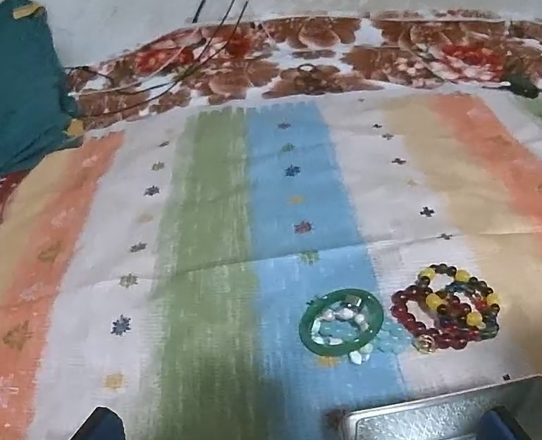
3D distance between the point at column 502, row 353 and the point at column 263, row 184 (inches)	13.6
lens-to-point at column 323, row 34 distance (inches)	36.1
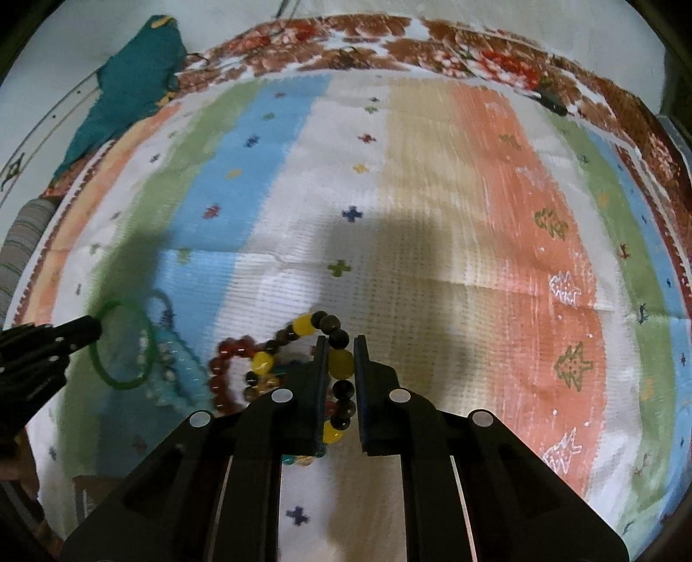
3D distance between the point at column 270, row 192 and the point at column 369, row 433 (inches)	8.8
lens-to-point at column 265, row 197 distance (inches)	9.1
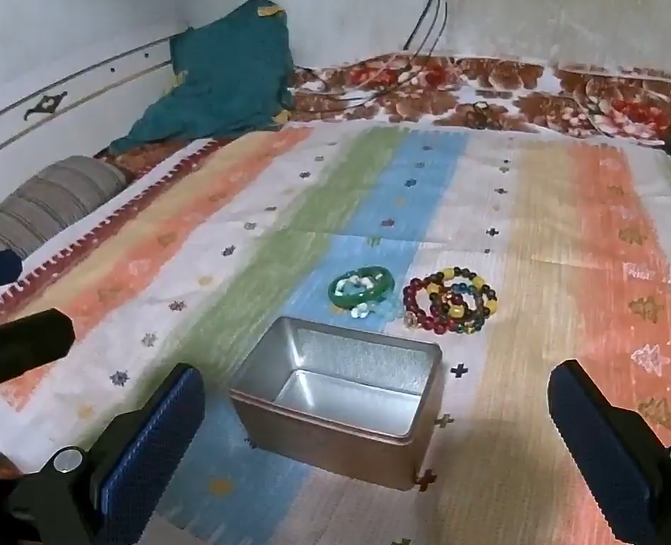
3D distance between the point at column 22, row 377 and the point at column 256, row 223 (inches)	15.5
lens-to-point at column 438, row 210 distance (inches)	23.0
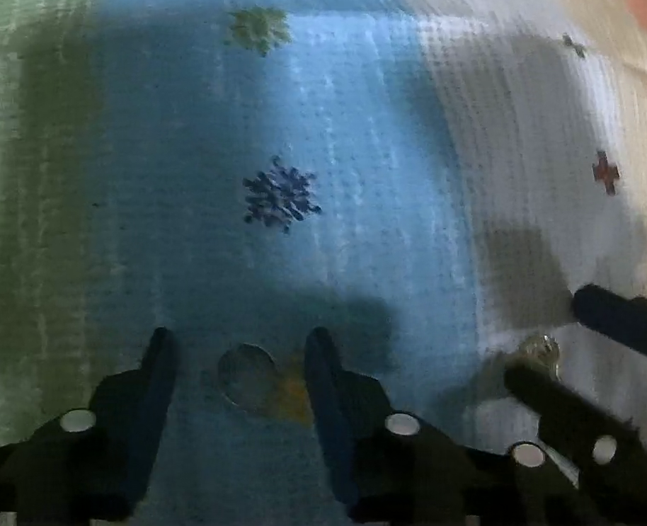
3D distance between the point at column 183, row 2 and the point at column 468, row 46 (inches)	4.2
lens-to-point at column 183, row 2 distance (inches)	5.0
